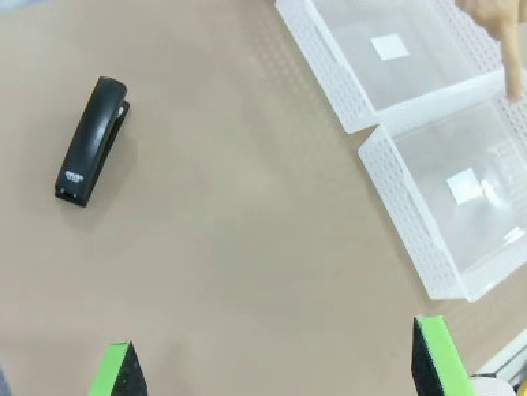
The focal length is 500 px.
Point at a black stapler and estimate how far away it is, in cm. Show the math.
Location: (107, 108)
Endpoints: (66, 199), (118, 82)
Size in pixels = sqrt((118 - 66)**2 + (199 - 82)**2) = 128 px
True size ~ 11.9 cm
Distance from the camera = focal length * true size / size in pixels = 500 * 11.9 / 128 = 46.5 cm
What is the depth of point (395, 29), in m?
0.639
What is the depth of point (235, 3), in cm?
58.1
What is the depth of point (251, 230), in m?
0.501
